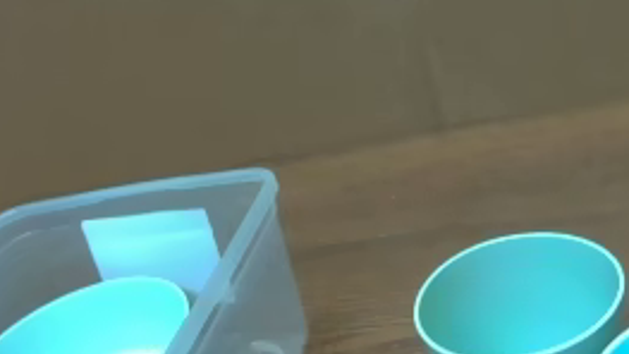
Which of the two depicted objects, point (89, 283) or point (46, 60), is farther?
point (46, 60)

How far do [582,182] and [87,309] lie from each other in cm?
31.8

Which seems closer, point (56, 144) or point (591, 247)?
point (591, 247)

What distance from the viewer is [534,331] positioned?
12.89 inches

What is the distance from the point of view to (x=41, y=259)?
469 millimetres

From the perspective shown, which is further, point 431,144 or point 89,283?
point 431,144

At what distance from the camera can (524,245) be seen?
31.6 centimetres

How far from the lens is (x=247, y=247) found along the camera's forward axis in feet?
1.159

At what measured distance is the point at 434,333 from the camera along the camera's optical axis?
29.6cm

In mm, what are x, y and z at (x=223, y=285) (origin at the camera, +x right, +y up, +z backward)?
(-37, -45, -328)

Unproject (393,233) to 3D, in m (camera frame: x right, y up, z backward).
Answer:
(0.054, -0.037, -0.518)

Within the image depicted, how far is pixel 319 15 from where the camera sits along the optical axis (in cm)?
61.5

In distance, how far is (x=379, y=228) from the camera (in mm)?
530

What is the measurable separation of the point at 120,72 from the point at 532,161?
359 millimetres

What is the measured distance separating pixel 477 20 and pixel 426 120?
0.311 ft

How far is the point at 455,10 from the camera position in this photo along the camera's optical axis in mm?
586

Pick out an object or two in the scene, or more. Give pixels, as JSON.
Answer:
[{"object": "container", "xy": [218, 249]}]

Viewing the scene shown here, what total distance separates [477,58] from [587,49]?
0.274 feet
